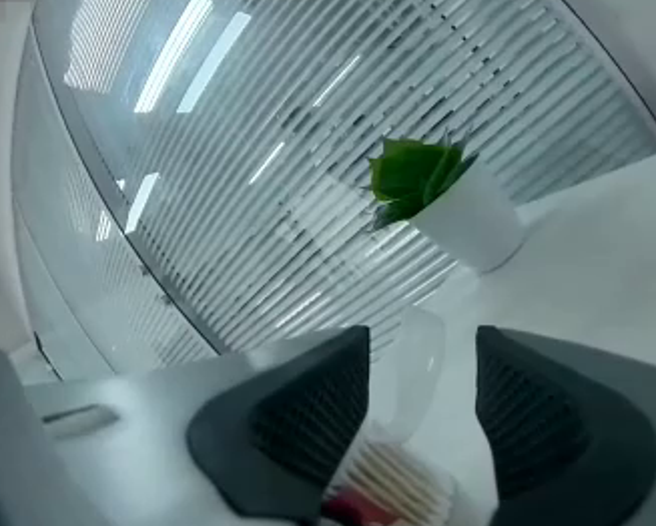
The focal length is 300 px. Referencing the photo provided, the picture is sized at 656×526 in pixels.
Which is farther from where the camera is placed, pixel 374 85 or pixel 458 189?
pixel 374 85

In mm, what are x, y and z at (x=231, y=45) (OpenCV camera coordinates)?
(-219, -412, 516)

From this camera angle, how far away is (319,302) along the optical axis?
2.200 ft

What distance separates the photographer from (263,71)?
1.671 ft

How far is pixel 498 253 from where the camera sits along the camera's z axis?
27.9 cm

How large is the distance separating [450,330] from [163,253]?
82.1cm

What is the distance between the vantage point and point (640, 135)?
0.275m

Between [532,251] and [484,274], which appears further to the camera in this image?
[484,274]

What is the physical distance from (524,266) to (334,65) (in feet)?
1.434

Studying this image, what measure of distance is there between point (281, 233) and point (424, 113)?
370 mm

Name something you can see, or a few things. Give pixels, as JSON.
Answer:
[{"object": "clear lid", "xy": [410, 370]}]

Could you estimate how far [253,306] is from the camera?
2.534 feet

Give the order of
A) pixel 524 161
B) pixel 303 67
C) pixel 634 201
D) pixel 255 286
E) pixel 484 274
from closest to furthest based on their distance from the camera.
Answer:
pixel 634 201 → pixel 484 274 → pixel 524 161 → pixel 303 67 → pixel 255 286

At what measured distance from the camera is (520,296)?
22.0cm

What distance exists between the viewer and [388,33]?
0.388 metres

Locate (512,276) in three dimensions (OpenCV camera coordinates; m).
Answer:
(0.167, 0.020, 0.252)

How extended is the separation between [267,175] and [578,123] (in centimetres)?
57.1

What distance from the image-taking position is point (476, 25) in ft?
1.071
